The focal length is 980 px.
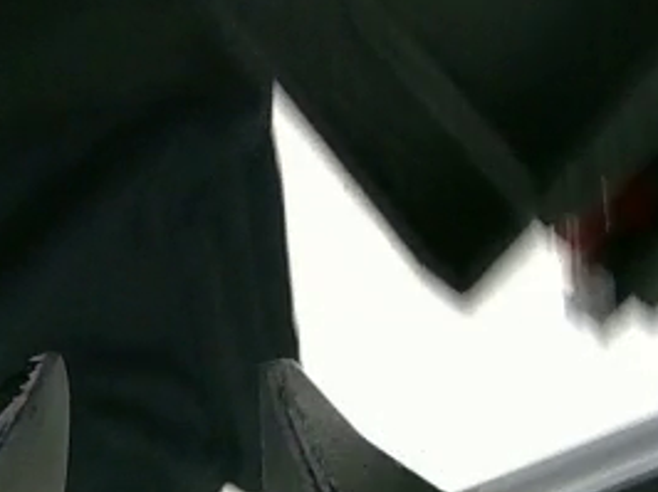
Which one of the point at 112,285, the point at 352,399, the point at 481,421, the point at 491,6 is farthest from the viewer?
the point at 481,421

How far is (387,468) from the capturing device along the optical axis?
9.9 centimetres

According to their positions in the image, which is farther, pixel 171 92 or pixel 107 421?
pixel 107 421

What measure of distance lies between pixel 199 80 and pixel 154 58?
0.044ft

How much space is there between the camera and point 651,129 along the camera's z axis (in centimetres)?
14.0

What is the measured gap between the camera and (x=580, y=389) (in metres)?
0.409

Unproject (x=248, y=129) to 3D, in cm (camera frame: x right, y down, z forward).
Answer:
(-2.1, -2.9, 24.5)

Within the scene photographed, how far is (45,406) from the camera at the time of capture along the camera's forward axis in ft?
0.404

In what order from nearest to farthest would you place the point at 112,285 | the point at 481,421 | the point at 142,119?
the point at 142,119, the point at 112,285, the point at 481,421

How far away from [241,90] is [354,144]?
0.081 m

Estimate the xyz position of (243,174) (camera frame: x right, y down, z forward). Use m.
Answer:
(-0.023, -0.019, 0.253)

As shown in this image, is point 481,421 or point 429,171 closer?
point 429,171

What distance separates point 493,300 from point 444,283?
0.637 ft

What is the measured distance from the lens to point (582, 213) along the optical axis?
0.149 meters

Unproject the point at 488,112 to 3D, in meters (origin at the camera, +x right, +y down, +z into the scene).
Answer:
(0.024, -0.021, 0.155)

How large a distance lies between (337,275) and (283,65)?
0.137 metres

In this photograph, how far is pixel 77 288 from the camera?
24.3 cm

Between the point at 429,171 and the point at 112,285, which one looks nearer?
the point at 429,171

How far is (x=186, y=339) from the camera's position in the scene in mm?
273

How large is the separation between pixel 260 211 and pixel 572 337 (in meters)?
0.168

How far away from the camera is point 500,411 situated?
39.1 cm

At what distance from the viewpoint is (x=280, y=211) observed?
268 mm

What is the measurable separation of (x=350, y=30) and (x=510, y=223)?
0.042 metres
